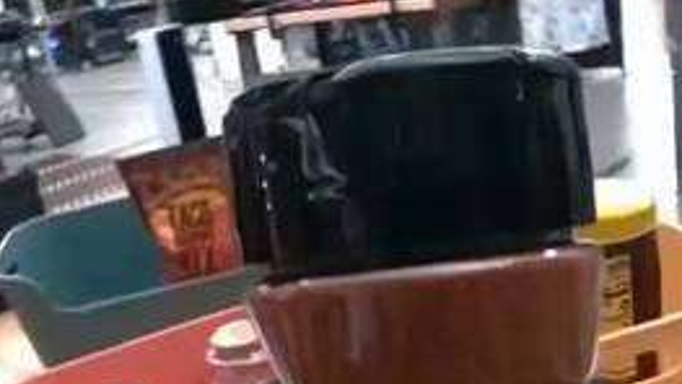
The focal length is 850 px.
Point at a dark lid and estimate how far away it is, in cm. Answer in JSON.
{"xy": [408, 159], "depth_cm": 8.4}
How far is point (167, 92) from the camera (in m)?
3.18
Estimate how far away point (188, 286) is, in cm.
52.1
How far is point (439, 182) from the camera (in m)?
0.08
